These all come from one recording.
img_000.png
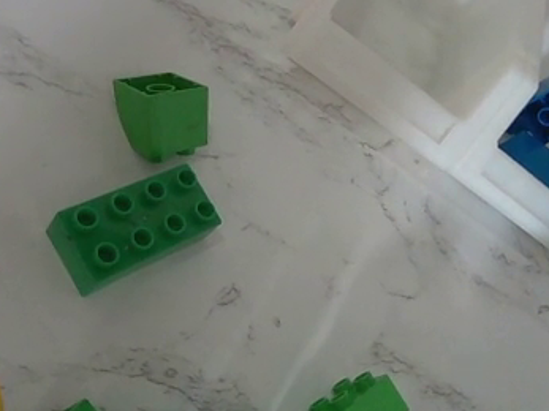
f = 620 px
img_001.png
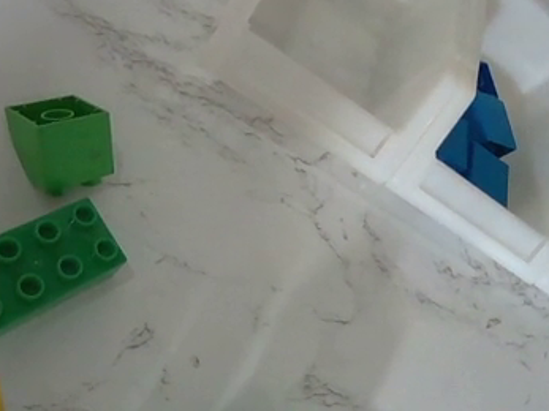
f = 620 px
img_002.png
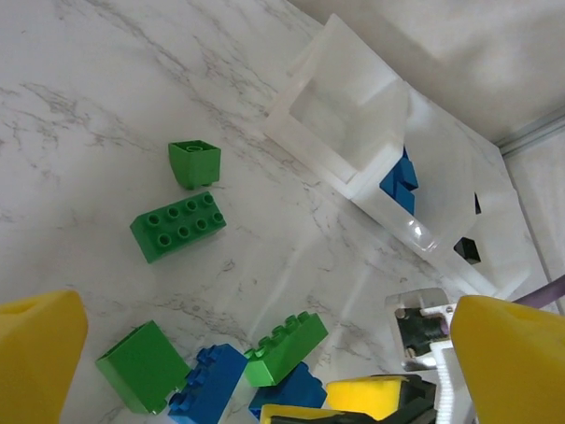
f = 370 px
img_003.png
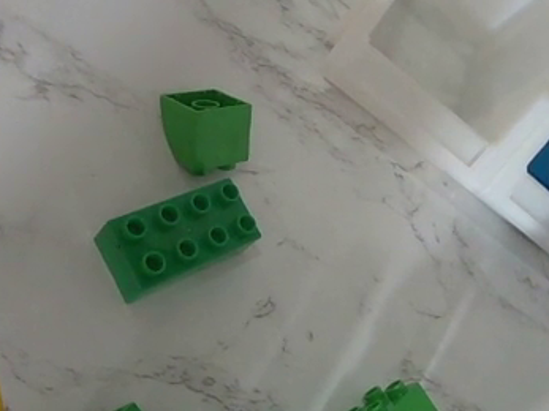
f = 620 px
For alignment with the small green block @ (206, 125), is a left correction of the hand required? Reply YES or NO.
YES
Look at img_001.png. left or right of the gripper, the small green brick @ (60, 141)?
left
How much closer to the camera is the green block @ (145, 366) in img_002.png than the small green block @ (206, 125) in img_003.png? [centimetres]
7.7 cm
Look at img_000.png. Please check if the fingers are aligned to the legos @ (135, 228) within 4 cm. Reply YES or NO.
NO
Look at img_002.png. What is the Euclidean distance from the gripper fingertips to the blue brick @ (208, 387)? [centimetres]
15.1 cm
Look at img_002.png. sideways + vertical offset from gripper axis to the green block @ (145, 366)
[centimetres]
6.9 cm to the left, 10.9 cm down
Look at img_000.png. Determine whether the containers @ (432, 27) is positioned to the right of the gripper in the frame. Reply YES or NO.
YES
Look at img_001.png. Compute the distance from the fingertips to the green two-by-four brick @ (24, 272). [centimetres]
16.7 cm
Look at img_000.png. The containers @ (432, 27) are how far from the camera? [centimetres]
46.0 cm
